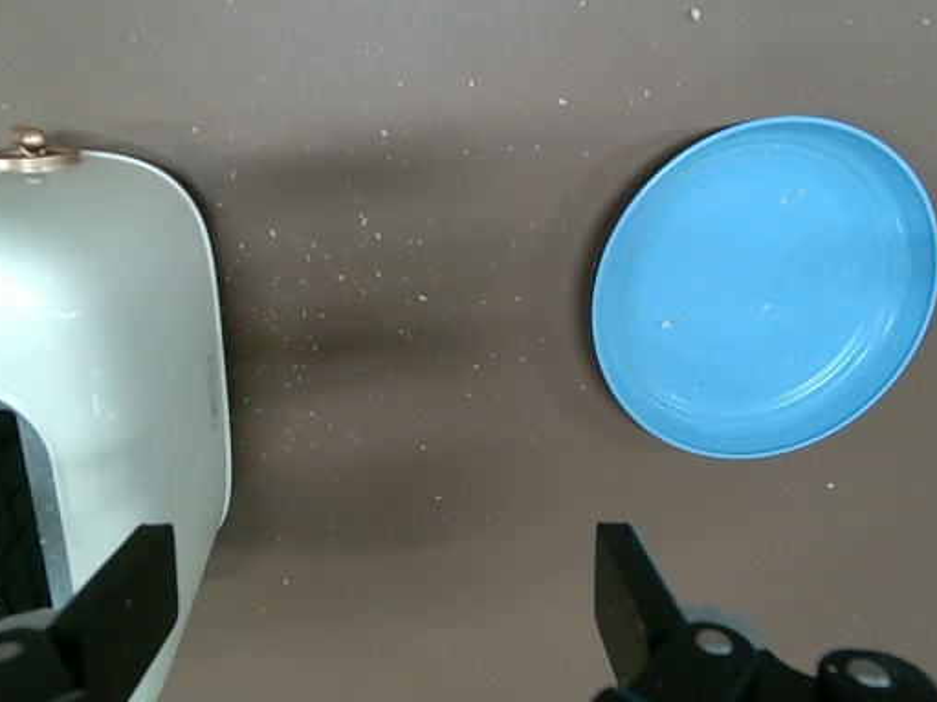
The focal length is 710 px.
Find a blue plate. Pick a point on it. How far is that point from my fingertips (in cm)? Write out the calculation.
Where the fingertips would meet: at (388, 538), depth ~ 16.4 cm
Blue plate: at (767, 285), depth ~ 40.3 cm
Forward = object depth - fingertip depth = 40.3 - 16.4 = 23.9 cm
Right of the fingertips ~ 20.1 cm
Down from the fingertips ~ -5.3 cm
Straight-line distance = sqrt(forward**2 + right**2 + down**2) = sqrt(23.9**2 + 20.1**2 + (-5.3)**2) = 31.7 cm
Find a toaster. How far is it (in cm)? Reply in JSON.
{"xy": [33, 340], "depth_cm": 21.5}
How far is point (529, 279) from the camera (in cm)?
39.5
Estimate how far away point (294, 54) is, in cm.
34.9
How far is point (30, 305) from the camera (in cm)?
21.3
